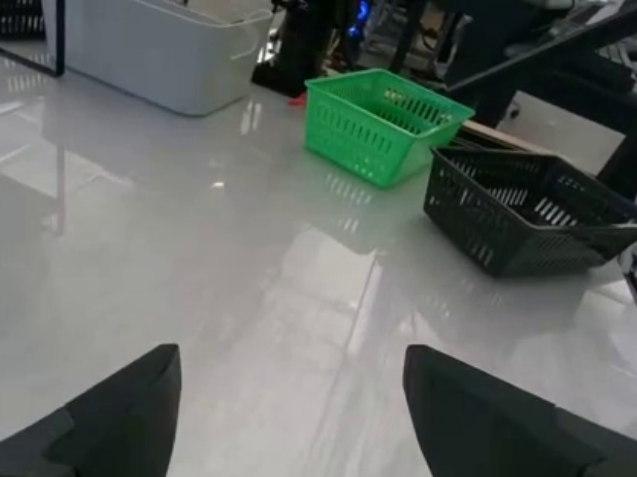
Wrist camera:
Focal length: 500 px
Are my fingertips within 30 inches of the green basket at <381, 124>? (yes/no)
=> yes
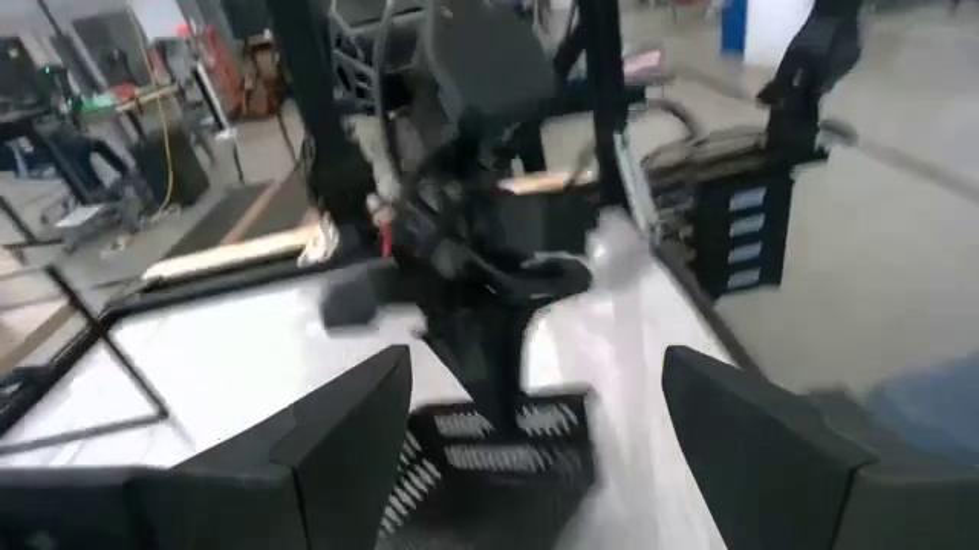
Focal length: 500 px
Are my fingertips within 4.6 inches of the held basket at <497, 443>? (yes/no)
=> no
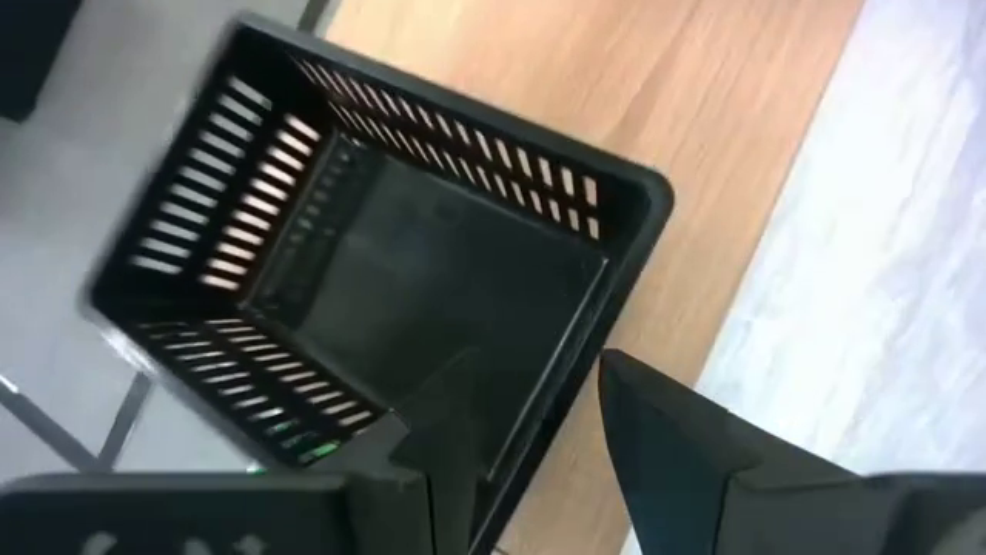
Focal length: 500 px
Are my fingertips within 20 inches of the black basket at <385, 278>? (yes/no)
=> yes
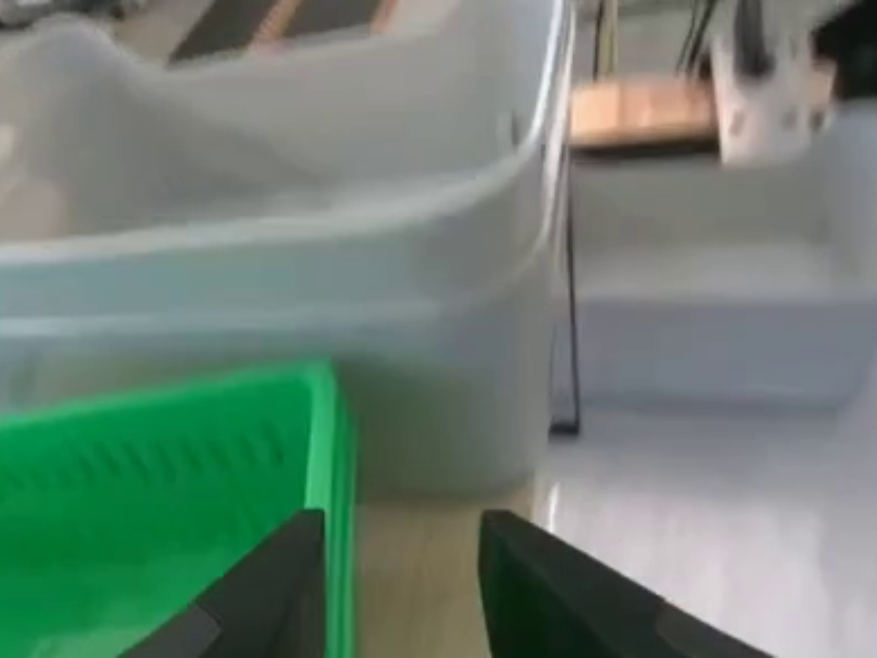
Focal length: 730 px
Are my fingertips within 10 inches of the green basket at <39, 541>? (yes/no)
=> yes
